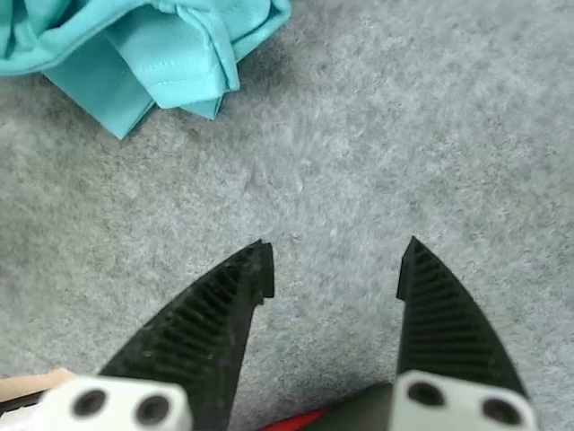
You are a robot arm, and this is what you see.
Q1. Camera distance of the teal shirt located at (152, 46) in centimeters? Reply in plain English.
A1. I'd estimate 14.3 cm.

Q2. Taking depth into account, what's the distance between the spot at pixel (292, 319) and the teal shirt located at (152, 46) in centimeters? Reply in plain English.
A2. Roughly 17.3 cm.

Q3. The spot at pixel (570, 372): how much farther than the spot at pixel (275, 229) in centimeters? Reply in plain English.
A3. Approximately 4.1 cm.

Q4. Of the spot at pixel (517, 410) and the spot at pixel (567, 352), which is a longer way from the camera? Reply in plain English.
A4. It's the spot at pixel (567, 352).

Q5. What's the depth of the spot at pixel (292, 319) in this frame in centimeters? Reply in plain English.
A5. Roughly 25.1 cm.

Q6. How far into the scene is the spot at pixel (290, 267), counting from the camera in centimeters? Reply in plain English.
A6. Close to 23.6 cm.

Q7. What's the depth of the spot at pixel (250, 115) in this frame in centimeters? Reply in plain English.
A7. It's about 20.3 cm away.

